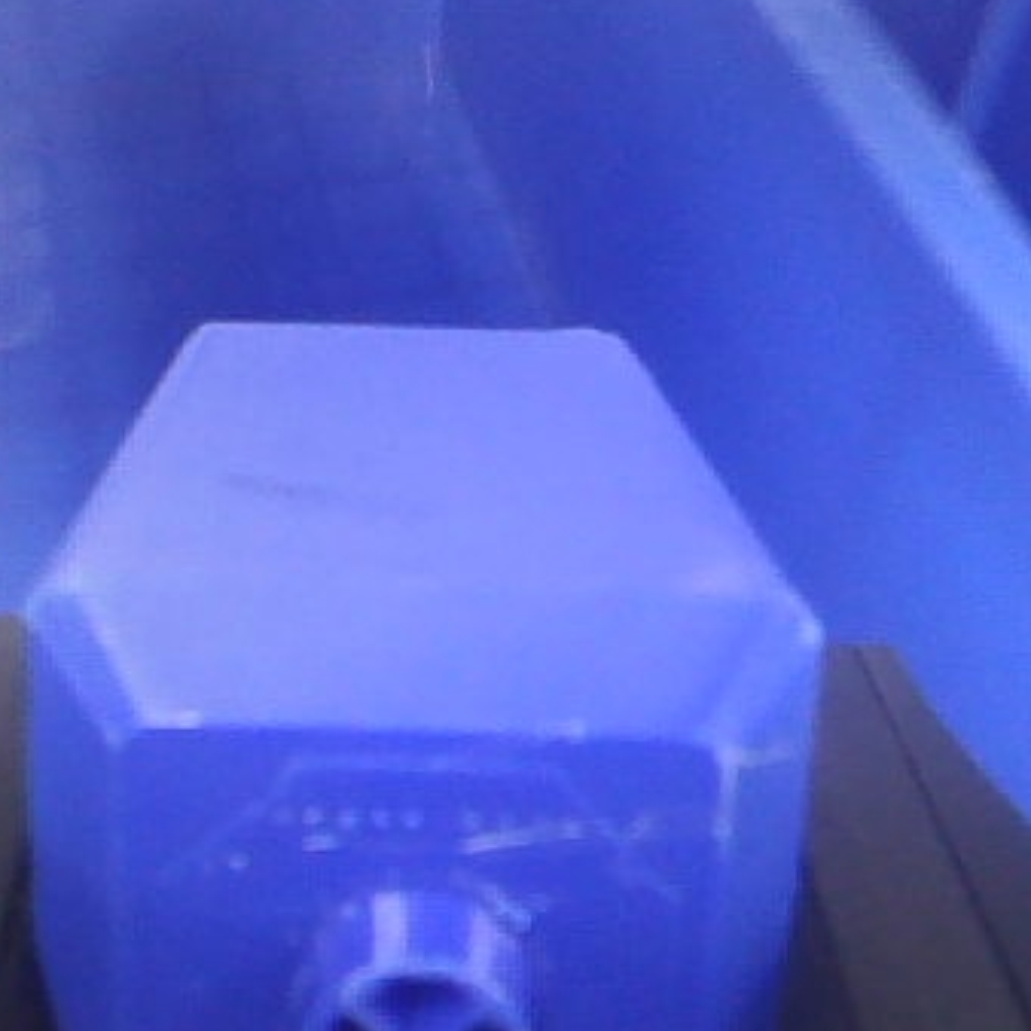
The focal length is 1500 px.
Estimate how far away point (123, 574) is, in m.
0.087
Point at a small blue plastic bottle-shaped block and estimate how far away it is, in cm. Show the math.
Position in the image: (431, 666)
Endpoints: (35, 767), (803, 767)
Size in the image = 803 - 35 = 768 px
Real size: about 4.2 cm
Distance = focal length * real size / size in the image = 1500 * 4.2 / 768 = 8.2 cm
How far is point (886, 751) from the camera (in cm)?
9.9
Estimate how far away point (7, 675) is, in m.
0.108
